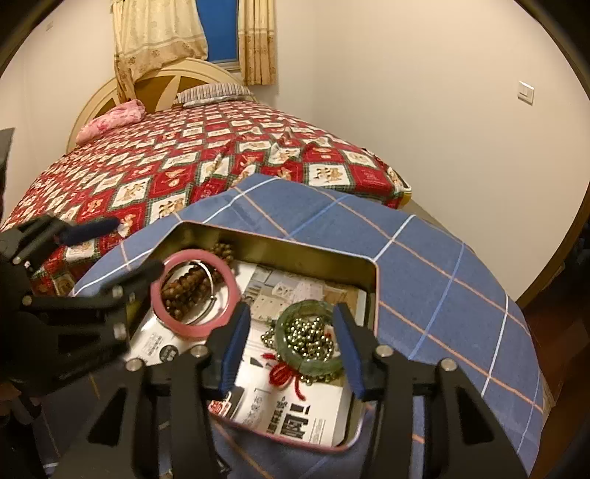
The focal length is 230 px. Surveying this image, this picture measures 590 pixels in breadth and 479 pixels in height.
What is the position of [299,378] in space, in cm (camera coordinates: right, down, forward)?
(0.8, 9.4, 14.7)

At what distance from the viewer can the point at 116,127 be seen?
1.09 meters

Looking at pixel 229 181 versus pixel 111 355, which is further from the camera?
pixel 229 181

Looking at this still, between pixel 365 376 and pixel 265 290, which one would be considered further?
pixel 265 290

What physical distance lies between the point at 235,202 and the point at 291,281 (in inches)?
5.37

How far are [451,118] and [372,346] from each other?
1.33 meters

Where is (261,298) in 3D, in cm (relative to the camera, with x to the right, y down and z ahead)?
(-2.4, 4.3, 20.3)

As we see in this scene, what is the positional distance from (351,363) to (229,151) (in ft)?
1.56

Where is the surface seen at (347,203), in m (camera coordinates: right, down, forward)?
(0.081, -0.066, 0.296)

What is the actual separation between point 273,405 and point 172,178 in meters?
0.40

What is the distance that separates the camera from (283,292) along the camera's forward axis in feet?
0.69

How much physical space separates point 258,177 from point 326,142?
0.32m

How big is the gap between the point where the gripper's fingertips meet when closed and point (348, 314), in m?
0.04

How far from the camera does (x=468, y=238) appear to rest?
0.95 meters

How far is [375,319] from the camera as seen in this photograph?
5.49 inches

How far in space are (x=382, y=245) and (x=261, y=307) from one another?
0.16 m

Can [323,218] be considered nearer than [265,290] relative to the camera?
No

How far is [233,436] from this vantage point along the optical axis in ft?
0.38

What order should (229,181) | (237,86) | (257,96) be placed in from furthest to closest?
(257,96) → (237,86) → (229,181)

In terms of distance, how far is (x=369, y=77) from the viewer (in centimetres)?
118.8

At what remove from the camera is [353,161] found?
457mm

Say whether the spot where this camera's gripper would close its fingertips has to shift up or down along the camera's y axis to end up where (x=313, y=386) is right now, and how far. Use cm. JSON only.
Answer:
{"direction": "down", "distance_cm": 6.3}

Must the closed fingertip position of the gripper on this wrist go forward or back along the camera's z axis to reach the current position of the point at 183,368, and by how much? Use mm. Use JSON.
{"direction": "back", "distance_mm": 64}

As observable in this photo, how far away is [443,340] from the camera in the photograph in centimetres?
16.4

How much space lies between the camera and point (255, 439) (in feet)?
0.38

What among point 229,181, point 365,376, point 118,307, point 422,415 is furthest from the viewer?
point 229,181

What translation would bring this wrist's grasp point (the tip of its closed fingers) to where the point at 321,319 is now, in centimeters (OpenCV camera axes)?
(2.5, 1.7, 4.0)
